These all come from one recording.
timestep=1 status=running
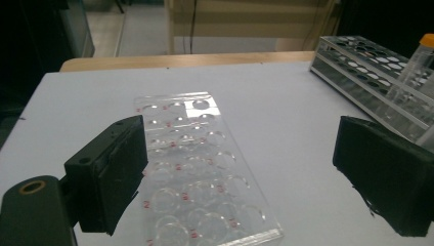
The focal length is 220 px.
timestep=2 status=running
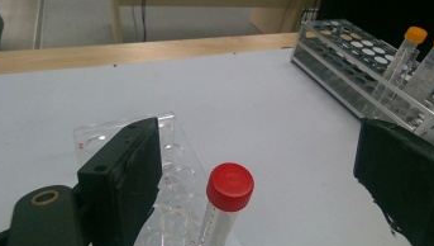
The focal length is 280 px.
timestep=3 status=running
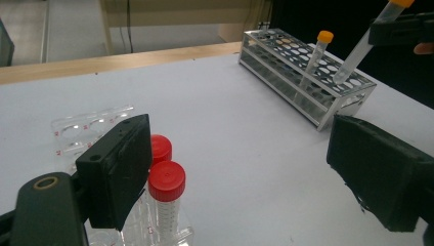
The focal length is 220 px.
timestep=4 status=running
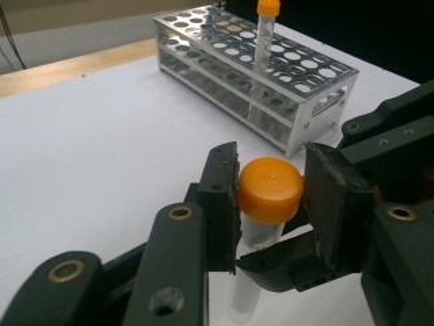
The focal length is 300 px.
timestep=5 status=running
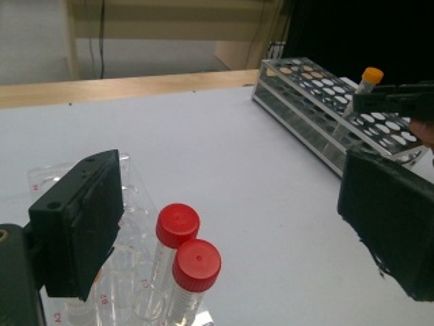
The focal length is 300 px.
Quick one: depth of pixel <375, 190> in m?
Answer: approximately 0.086 meters
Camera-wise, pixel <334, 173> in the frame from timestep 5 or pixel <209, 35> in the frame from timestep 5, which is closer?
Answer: pixel <334, 173> in the frame from timestep 5
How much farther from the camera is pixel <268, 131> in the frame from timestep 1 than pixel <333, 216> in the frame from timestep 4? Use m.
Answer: 0.234 meters
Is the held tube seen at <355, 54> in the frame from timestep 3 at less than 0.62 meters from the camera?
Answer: yes
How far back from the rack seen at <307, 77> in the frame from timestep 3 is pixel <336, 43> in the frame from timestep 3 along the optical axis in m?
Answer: approximately 0.774 meters
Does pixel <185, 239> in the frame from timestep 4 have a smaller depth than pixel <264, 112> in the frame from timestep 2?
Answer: yes
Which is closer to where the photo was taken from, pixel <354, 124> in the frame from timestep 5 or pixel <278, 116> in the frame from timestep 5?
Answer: pixel <354, 124> in the frame from timestep 5
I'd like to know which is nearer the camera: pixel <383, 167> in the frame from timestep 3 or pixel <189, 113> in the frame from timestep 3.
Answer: pixel <383, 167> in the frame from timestep 3
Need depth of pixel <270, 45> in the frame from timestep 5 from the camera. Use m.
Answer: approximately 1.808 meters
